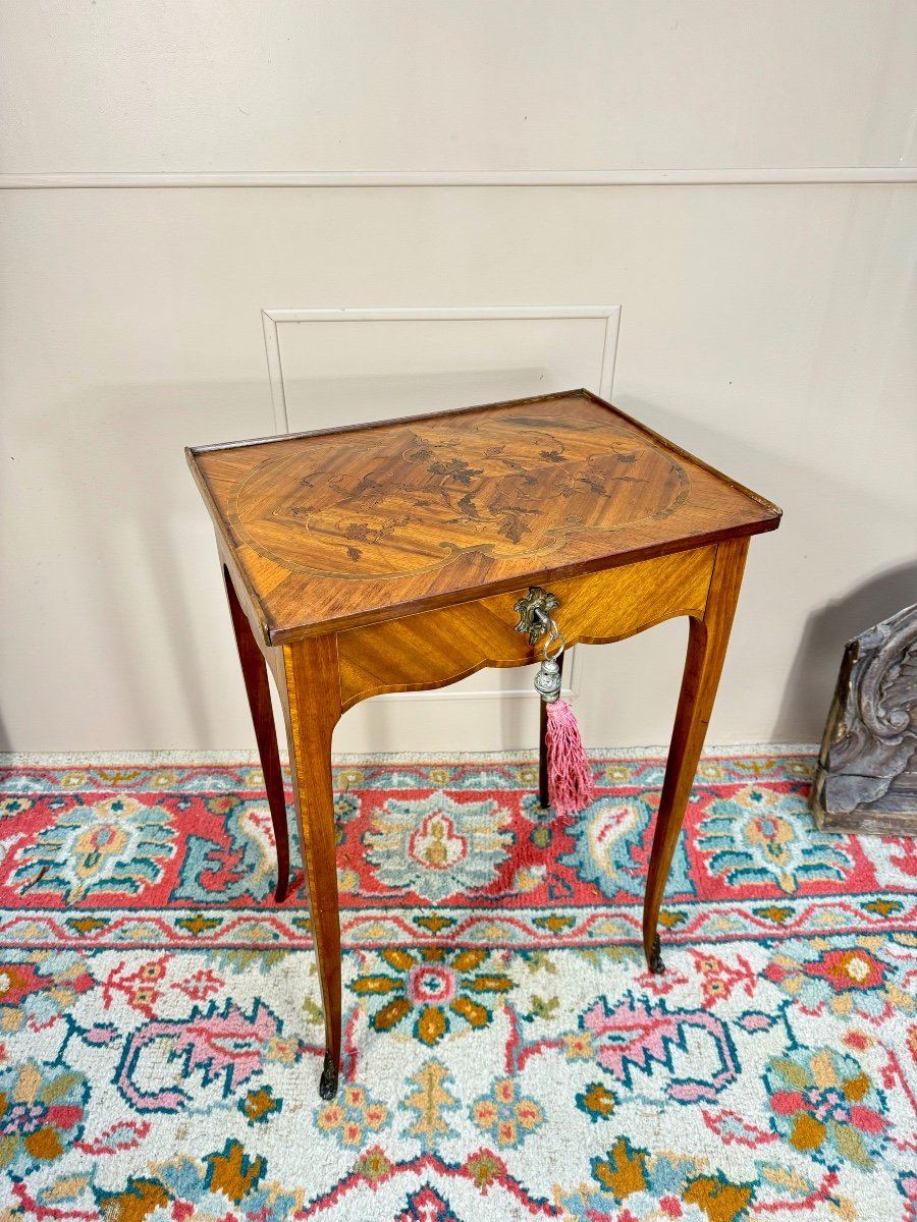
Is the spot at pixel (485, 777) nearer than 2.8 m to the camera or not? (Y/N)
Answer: Y
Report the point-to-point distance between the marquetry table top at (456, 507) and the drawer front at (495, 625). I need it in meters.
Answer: 0.13 m
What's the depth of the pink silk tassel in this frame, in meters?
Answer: 1.13 m
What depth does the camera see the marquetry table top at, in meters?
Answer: 1.11 m
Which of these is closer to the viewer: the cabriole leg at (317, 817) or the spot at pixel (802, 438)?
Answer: the cabriole leg at (317, 817)
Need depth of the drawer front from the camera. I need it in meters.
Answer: 1.04 m
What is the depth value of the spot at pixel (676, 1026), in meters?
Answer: 1.31 m
